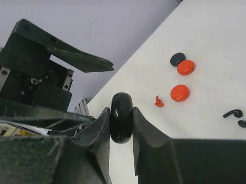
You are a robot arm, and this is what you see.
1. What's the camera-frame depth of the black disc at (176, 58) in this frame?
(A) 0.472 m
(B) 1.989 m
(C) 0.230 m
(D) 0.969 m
A
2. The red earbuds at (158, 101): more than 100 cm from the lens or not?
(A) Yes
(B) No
B
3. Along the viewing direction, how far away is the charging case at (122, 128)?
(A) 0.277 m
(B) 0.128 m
B
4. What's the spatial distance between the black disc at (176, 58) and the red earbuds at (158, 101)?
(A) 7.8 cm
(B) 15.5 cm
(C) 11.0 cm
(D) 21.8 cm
B
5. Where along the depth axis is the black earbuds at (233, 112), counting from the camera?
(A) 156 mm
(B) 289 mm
B
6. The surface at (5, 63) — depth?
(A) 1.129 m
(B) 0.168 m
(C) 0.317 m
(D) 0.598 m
B
